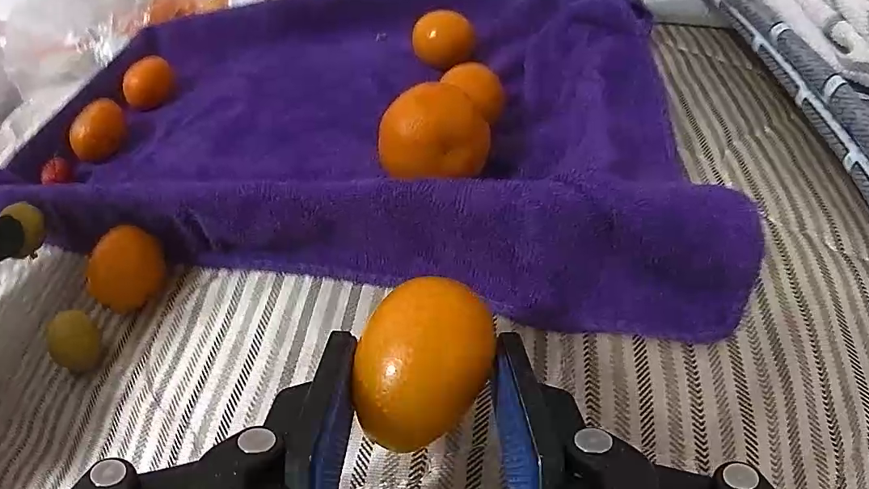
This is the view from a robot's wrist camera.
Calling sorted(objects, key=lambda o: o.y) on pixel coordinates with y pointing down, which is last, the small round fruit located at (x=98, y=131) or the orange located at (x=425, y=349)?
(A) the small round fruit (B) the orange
(B)

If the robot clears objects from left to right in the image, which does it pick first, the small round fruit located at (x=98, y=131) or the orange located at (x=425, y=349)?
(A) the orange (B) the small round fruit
(B)

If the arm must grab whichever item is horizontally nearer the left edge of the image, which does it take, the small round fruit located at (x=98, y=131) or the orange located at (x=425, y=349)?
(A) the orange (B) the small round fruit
(B)

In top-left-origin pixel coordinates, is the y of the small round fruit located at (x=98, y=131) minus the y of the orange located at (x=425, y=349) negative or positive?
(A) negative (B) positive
(A)

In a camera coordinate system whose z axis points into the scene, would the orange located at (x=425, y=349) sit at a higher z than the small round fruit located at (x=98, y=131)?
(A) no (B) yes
(A)

